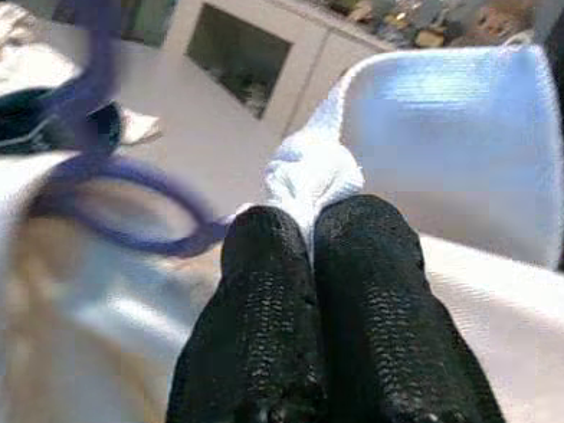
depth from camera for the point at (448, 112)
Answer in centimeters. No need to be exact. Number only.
11

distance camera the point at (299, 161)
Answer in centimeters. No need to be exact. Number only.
10

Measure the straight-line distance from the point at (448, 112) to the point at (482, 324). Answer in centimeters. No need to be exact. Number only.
4

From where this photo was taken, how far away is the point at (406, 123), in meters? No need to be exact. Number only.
0.11

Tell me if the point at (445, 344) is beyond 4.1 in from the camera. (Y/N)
N

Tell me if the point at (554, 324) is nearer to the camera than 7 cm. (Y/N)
N

